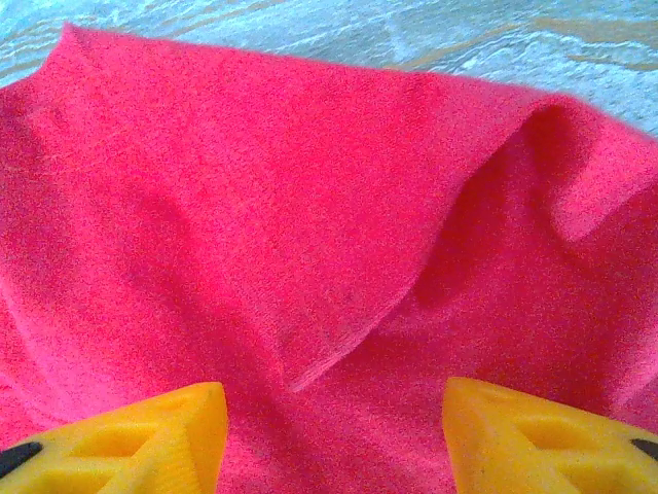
Check whether the end effector's approach axis comes within 5 cm of the t-shirt @ <339, 257>. (Y/N) -> Y.
Project the fingertip-to-t-shirt @ <339, 257> vector onto the approach axis: how long is it? -> Around 2.9 cm to go.
